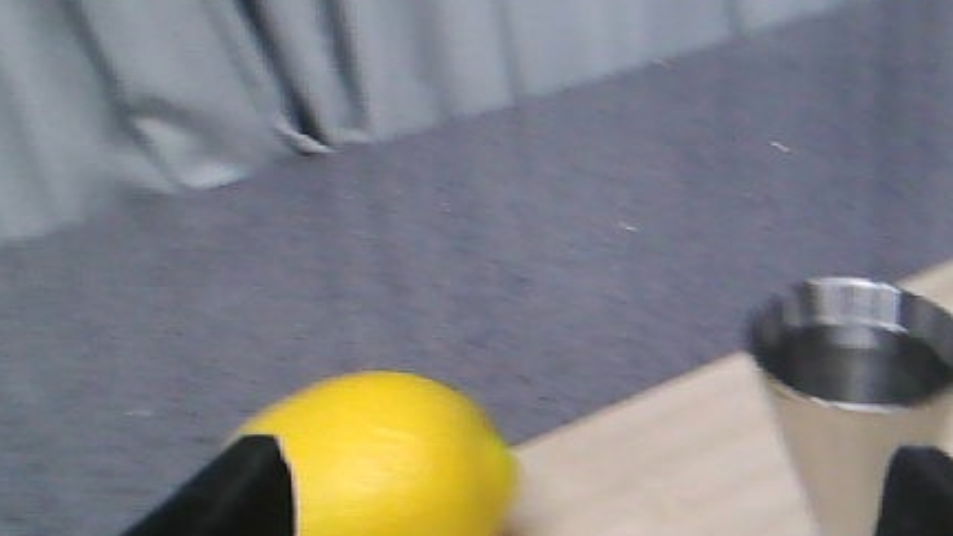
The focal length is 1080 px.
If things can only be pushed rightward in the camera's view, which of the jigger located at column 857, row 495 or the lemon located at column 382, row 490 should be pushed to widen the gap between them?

the jigger

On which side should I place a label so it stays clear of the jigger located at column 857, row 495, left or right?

left

